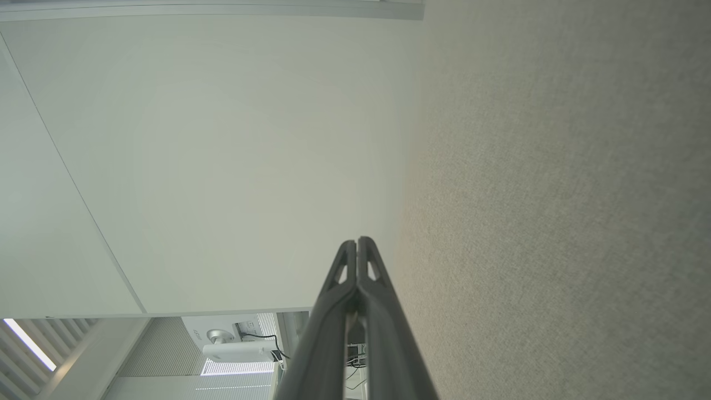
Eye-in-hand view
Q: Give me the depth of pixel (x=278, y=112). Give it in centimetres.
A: About 71.5 centimetres from the camera.
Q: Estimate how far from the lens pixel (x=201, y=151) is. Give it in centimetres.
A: The camera is 76.0 centimetres from pixel (x=201, y=151).
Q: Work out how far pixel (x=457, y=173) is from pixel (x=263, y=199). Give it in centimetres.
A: ~69.8 centimetres
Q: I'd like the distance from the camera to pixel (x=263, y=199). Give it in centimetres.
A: 84.4 centimetres.
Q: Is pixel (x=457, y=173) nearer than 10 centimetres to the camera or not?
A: No
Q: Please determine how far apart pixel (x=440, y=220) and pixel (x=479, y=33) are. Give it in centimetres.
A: It's about 17.2 centimetres.
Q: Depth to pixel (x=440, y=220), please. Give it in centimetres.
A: Somewhere near 29.8 centimetres.
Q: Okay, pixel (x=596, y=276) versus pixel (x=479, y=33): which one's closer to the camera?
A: It looks like pixel (x=596, y=276) is nearer.
